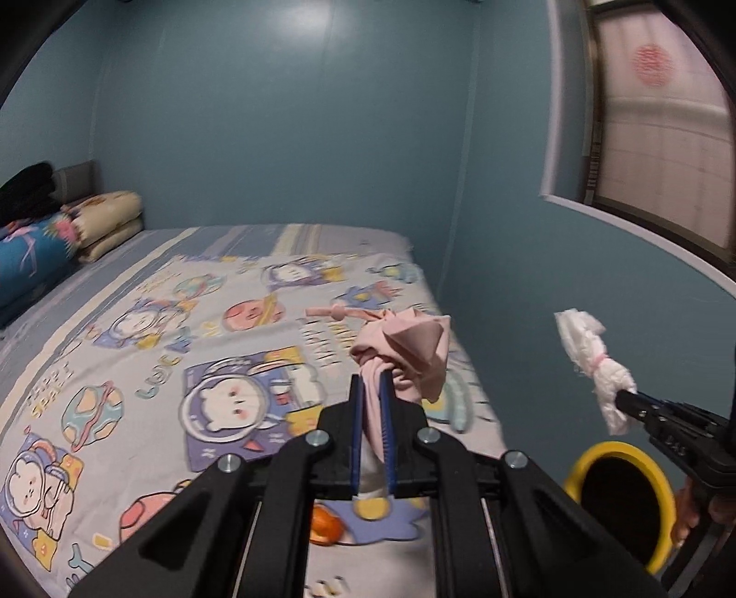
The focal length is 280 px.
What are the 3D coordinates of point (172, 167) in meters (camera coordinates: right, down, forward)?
(-1.234, -0.914, 1.290)

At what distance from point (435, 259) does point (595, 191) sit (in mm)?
1114

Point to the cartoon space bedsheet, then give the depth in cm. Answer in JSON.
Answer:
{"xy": [152, 331], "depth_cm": 56.4}

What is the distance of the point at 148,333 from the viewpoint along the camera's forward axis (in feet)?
1.814

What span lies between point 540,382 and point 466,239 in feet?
2.975

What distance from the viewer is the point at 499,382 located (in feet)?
3.325

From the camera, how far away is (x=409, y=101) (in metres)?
1.232

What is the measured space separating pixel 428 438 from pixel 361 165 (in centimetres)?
159.1

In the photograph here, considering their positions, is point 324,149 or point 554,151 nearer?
point 554,151

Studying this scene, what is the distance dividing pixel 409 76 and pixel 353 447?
1741 millimetres

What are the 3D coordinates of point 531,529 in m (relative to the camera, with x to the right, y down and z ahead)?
(0.036, 0.048, 0.041)

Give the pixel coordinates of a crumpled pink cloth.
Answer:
(404, 353)

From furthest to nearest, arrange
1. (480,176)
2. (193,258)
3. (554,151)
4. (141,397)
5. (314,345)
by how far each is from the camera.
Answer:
(480,176) > (193,258) > (554,151) > (314,345) > (141,397)

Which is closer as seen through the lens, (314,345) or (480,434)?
(480,434)

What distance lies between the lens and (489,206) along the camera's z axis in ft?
3.821

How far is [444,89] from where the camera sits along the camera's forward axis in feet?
3.893

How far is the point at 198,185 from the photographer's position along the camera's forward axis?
1376 millimetres

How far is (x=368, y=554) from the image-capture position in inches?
9.67

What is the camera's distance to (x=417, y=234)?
163.2cm
